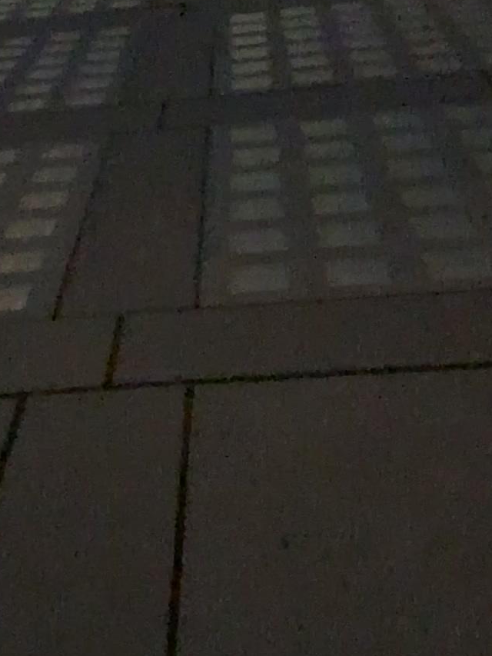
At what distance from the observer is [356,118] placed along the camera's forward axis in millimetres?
4568

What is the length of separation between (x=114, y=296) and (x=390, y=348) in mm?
823

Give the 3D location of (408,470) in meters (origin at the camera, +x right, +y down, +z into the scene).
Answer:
(0.32, 0.28, 2.53)

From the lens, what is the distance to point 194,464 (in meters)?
2.61

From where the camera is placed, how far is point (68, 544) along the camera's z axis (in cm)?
239

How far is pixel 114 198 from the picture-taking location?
4.06 metres

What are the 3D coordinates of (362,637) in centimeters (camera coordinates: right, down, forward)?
(19, 50, 211)

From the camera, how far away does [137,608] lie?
2.21 meters

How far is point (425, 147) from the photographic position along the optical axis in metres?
4.26

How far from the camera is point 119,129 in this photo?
15.4ft

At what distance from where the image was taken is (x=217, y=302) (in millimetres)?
3292

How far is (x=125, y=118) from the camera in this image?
4.80 meters

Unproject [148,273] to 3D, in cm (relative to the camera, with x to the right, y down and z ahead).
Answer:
(-28, -15, 351)
